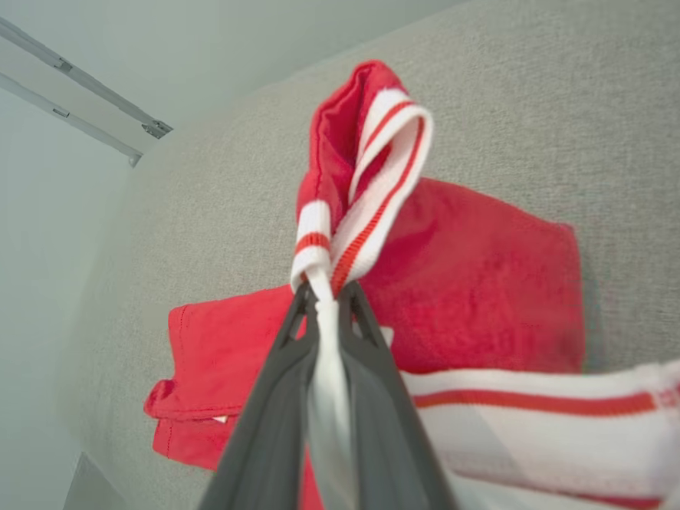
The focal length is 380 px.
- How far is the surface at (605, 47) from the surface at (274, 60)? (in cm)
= 68.4
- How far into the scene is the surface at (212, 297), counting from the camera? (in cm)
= 32.8
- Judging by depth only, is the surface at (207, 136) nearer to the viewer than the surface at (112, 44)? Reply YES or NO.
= YES
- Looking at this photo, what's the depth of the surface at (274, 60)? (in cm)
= 76.6
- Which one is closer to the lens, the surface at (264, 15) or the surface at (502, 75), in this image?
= surface at (502, 75)
